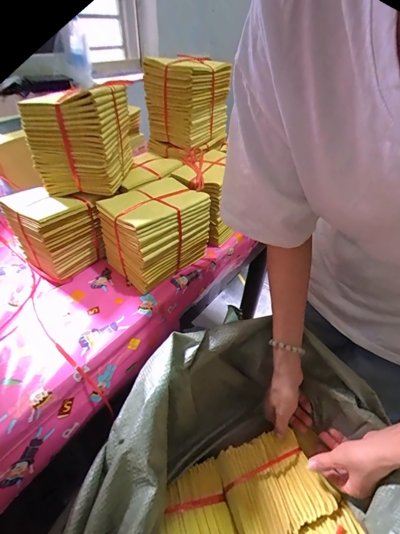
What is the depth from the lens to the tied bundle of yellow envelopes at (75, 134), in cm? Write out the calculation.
Edge pixels: (26, 139), (129, 139)
True span across the line of sight ≈ 18.2 cm
Span in pixels = 129 − 26 = 103 px
Focal length ≈ 270 px
Distance = focal length × true span / span in pixels = 270 × 18.2 / 103 = 47.7 cm
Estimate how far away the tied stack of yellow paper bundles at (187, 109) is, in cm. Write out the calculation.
Edge pixels: (188, 55), (188, 151)
True span across the line of sight ≈ 21.6 cm
Span in pixels = 151 − 55 = 96 px
Distance = focal length × true span / span in pixels = 270 × 21.6 / 96 = 60.8 cm
